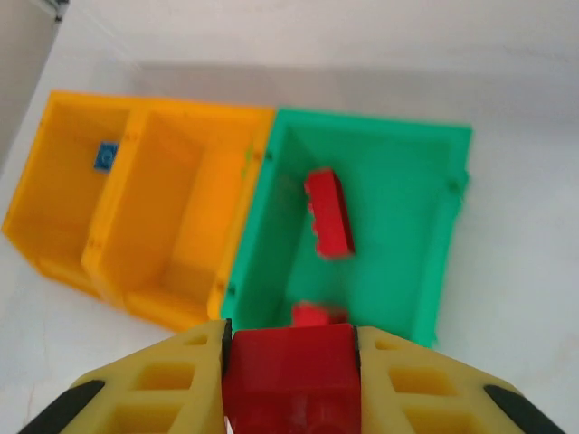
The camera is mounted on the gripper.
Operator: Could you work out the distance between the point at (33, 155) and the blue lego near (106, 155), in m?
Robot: 0.063
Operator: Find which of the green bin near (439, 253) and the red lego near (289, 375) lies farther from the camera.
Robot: green bin
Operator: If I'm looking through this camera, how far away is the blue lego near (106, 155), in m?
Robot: 0.366
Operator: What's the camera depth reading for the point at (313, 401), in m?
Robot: 0.067
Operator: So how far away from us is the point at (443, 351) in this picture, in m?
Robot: 0.242
